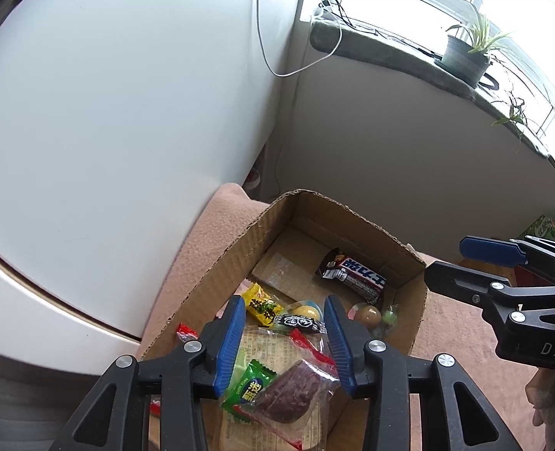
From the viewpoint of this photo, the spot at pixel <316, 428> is 121mm away.
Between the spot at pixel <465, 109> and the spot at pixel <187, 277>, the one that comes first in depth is the spot at pixel <187, 277>.
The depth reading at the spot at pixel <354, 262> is 231mm.
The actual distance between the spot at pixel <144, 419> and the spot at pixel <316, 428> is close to 130mm.
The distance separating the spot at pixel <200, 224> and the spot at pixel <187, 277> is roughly 68mm.
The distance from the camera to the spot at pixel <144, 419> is 48mm.
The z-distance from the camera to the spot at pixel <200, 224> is 264mm.
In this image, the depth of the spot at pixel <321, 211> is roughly 241mm.
